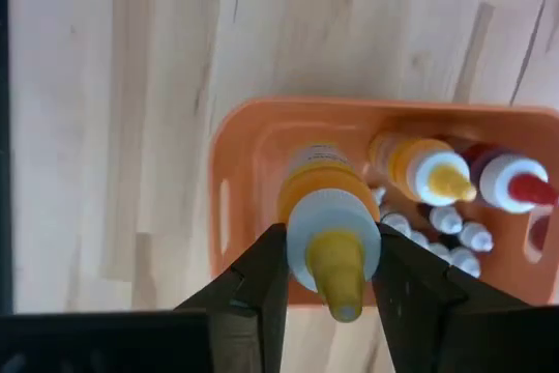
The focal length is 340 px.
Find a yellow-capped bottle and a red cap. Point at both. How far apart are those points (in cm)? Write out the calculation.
Yellow-capped bottle: at (421, 165), depth ≈ 18.8 cm
Red cap: at (529, 190), depth ≈ 16.5 cm
Offset in the image plane ≈ 4.8 cm
Depth offset = 18.8 - 16.5 = 2.3 cm
Total distance = √(offset in the image plane² + depth offset²) = √(4.8² + 2.3²) = 5.3 cm
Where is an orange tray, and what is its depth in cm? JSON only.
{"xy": [274, 125], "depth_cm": 24.8}
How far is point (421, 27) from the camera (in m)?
0.24
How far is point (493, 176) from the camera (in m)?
0.18
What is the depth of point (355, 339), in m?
0.30
